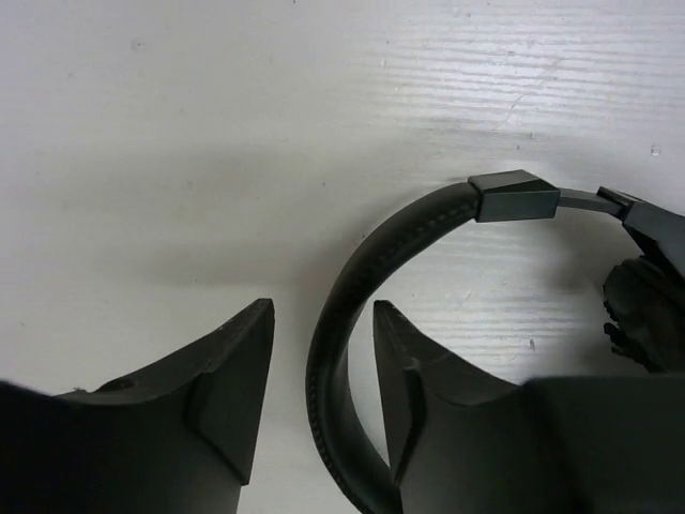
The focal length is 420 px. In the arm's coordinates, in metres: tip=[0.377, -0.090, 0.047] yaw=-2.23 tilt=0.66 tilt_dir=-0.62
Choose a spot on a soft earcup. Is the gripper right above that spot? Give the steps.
Soft earcup: at (642, 305)
Spot straight below the gripper: (329, 304)
Offset right in the picture ≈ 0.119 m
Offset up in the picture ≈ -0.003 m
Picture right, in the arm's axes = (cos(yaw), sin(yaw)) = (cos(-2.23), sin(-2.23)) = (-0.612, -0.790)
Picture up, in the arm's axes = (-sin(yaw), cos(yaw)) = (0.790, -0.612)
Move = offset right · picture right + offset up · picture up = 0.119 · (-0.612, -0.790) + (-0.003) · (0.790, -0.612) = (-0.075, -0.092) m
Goal = tip + move = (0.377, -0.090) + (-0.075, -0.092) = (0.302, -0.182) m
Length of the move = √((-0.075)² + (-0.092)²) = 0.119 m
Lined up (within 0.02 m)? 0.119 ≥ 0.02, so no
